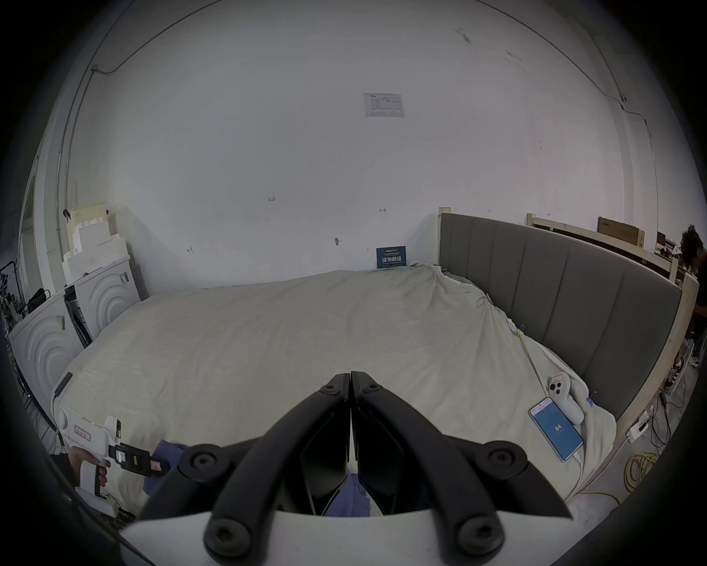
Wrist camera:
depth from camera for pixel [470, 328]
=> Around 0.547 meters
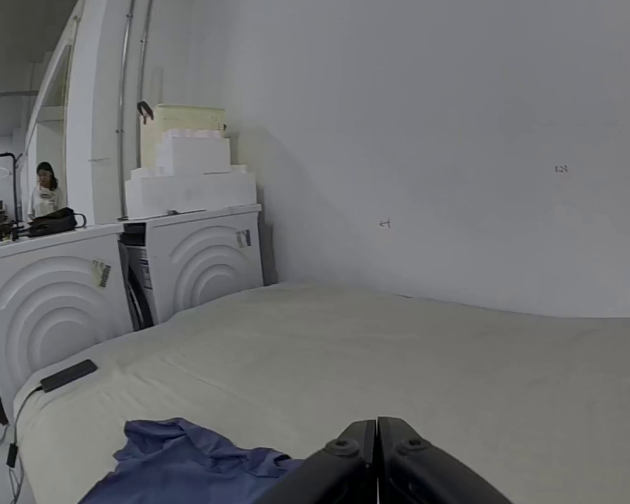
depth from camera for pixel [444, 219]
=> Around 1.176 meters
